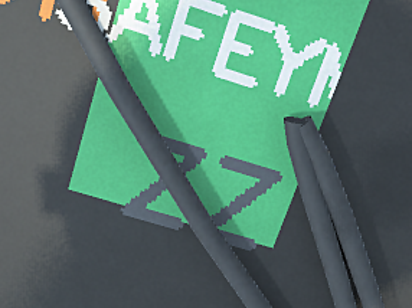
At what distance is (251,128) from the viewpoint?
0.507 feet

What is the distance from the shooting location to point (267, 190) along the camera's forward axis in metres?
0.16

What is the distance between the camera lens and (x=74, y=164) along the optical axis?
0.16 m

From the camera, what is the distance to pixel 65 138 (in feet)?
0.51

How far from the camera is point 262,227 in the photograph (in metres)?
0.16
